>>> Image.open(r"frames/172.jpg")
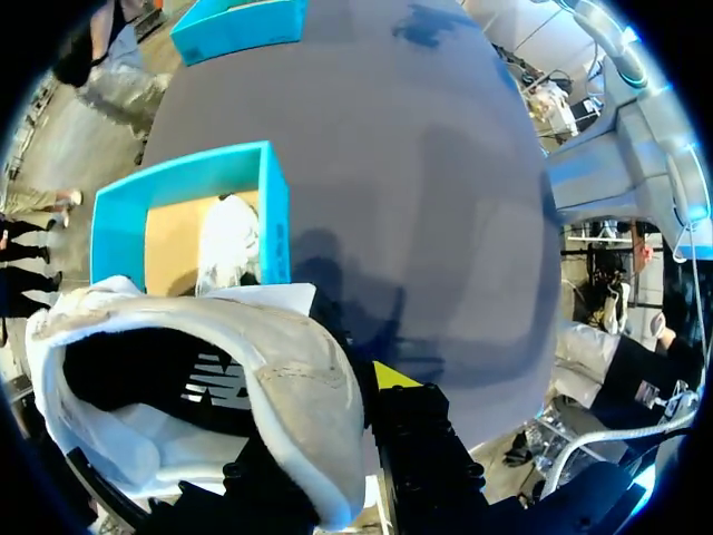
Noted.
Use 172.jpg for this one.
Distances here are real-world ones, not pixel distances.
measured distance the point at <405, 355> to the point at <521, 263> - 31.6 cm
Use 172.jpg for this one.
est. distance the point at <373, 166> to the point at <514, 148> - 37.9 cm
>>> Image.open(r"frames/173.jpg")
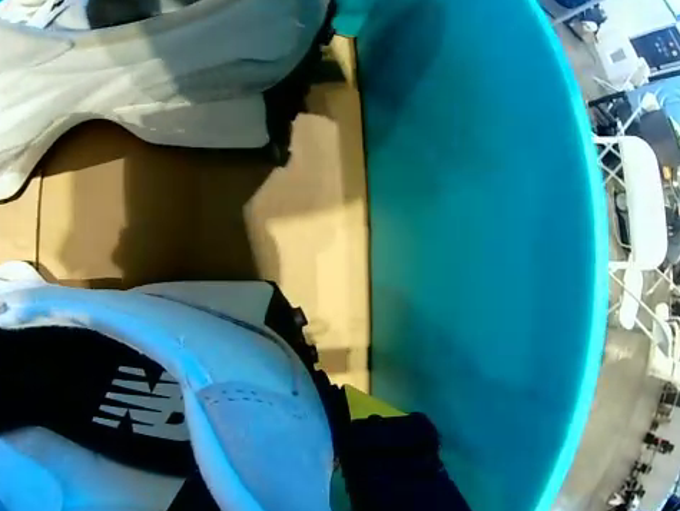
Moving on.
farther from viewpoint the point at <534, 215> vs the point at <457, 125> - the point at <457, 125>
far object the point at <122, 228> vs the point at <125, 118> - the point at <122, 228>
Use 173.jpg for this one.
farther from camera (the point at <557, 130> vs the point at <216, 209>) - the point at <216, 209>
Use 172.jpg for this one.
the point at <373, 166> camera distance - 36.6 cm
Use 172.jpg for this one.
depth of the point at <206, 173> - 24.0 cm
